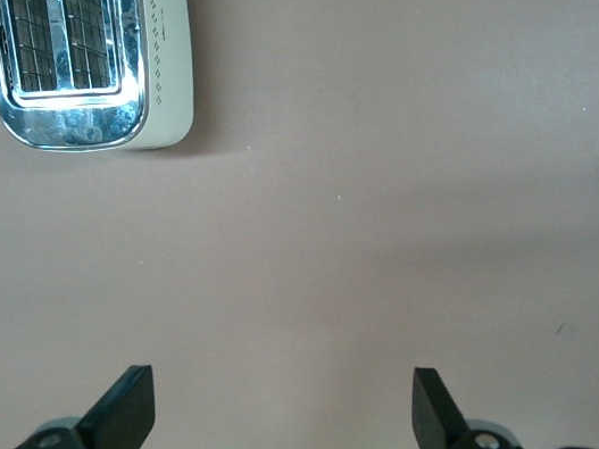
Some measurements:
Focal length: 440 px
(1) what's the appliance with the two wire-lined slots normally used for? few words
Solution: Toasting slices of bread
(2) Please identify which of the spot at (383,134) and the spot at (171,77) is nearest the camera.
Solution: The spot at (171,77)
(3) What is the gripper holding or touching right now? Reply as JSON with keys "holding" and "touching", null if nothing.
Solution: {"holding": null, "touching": null}
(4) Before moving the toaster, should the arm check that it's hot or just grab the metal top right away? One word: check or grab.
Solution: Check
(5) How far would I have to move to get from the spot at (439,114) to the toaster near (80,47) in a straight line in millimeters? No need to be exact. Don't use digits.
Solution: Four hundred twenty-seven millimetres
(6) what's the real distance the spot at (73,181) to the spot at (142,231)
(Unit: millimeters) No need to be exact. Don't use digits.
Solution: One hundred seventeen millimetres
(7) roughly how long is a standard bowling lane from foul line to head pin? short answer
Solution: About 18 m (60 ft)
(8) How far off is the toaster near (80,47) from whoever took this picture in millimeters? No need to be exact. Don't use digits.
Solution: Four hundred forty-nine millimetres
